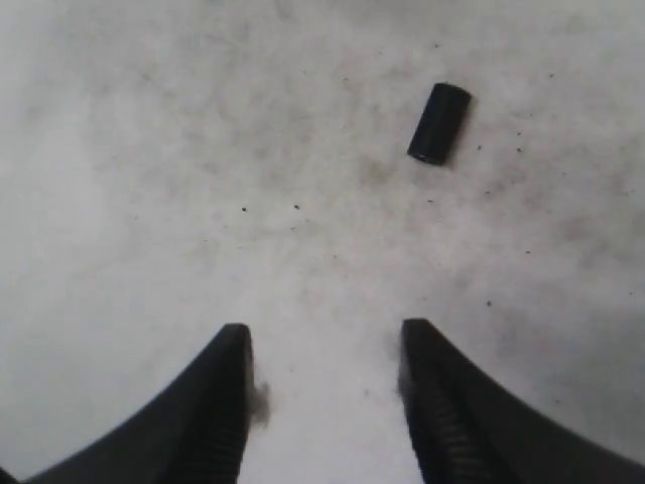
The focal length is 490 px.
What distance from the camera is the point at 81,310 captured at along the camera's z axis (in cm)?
28.9

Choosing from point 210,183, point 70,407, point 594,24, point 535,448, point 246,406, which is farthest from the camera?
point 70,407

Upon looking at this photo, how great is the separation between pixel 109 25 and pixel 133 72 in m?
0.031

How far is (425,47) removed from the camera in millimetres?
236

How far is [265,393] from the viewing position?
25.8cm

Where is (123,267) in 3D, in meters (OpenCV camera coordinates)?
(-0.112, 0.027, 0.281)

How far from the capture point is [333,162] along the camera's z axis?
9.79 inches

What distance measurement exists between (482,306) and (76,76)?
0.256 m

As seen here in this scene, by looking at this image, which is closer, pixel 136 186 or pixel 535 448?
pixel 535 448

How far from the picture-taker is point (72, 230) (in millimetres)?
290

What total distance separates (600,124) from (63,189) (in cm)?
28.2

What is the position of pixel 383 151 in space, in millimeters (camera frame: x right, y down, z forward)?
(30, -33, 242)

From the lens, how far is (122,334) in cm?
28.2

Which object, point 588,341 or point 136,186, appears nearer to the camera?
point 588,341

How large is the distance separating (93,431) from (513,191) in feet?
0.863

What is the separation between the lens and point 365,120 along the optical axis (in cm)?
24.4

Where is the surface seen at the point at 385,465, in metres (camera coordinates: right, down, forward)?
(0.030, 0.118, 0.241)

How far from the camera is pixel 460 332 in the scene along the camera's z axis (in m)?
0.232

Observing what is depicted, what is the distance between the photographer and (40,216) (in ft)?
0.972

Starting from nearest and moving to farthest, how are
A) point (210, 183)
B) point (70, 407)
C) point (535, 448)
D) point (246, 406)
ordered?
point (535, 448) < point (246, 406) < point (210, 183) < point (70, 407)

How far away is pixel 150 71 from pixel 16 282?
0.152 meters

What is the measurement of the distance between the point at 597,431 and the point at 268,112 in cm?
21.2
